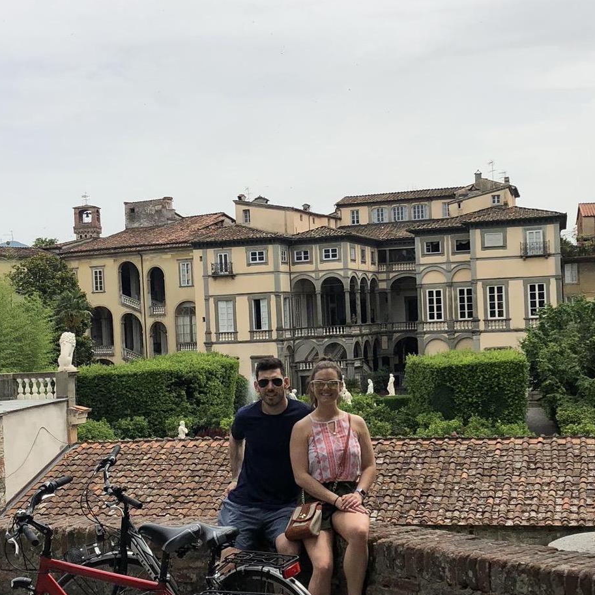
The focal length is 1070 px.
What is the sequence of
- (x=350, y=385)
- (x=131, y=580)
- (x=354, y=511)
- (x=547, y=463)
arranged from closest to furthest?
(x=131, y=580) < (x=354, y=511) < (x=547, y=463) < (x=350, y=385)

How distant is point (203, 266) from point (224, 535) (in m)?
58.2

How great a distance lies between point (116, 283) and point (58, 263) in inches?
160

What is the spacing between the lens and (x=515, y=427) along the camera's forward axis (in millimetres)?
35020

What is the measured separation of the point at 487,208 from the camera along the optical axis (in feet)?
189

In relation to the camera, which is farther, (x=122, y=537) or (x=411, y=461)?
(x=411, y=461)

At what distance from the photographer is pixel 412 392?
136ft

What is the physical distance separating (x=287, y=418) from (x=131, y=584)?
1.19m

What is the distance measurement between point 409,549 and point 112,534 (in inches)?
49.5

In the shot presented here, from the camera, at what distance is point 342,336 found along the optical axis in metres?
61.8

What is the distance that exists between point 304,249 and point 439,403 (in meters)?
23.2

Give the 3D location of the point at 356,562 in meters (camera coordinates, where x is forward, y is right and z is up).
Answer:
(4.51, 0.25, -1.13)

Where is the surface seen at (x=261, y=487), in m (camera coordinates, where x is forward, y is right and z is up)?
(4.77, -0.16, -0.86)

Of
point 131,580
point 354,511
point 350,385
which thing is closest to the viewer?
point 131,580

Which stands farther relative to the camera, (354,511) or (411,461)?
(411,461)

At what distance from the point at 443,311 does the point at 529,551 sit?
5470 centimetres

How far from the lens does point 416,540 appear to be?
180 inches

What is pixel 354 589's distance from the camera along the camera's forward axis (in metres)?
4.56

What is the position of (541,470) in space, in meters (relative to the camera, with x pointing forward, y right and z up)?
(20.09, 4.61, -3.28)

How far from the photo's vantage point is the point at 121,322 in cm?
6609

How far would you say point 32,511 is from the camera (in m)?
3.88

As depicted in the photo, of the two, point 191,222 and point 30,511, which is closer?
point 30,511

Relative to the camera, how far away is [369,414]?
37.2 m
